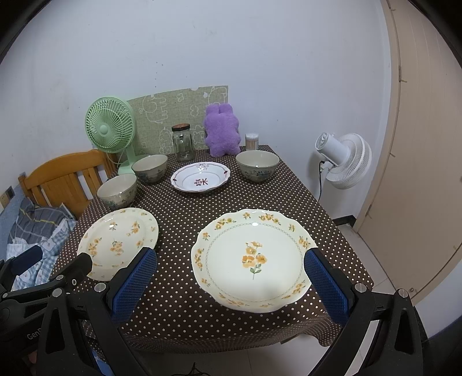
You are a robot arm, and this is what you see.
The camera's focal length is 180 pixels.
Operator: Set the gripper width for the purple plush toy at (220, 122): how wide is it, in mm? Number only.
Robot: 124
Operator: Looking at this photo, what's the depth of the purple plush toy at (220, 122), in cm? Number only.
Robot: 64
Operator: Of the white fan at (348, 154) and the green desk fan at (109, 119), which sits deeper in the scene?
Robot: white fan
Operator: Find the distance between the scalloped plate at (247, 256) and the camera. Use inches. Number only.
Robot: 12
